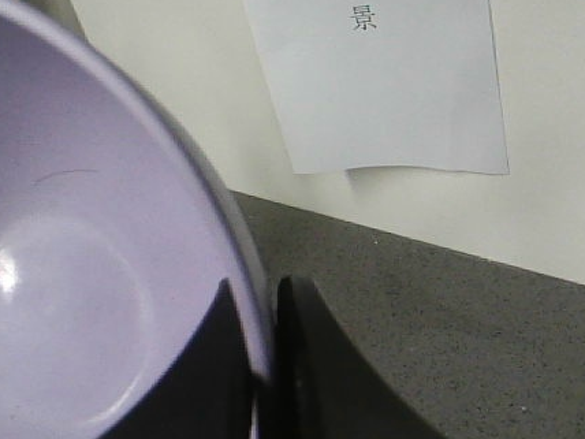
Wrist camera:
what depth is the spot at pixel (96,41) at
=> Approximately 35.7 inches.
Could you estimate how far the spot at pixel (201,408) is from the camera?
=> About 3.1 inches.
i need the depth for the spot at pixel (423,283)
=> Around 26.3 inches.
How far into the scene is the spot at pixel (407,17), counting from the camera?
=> 22.6 inches or so.
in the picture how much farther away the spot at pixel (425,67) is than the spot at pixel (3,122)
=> Around 18.0 inches, I think.
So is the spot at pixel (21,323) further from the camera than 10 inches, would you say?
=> Nope.
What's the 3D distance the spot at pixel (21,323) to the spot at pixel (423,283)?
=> Best guess: 21.4 inches.
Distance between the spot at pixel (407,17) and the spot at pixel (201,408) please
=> It's about 21.4 inches.
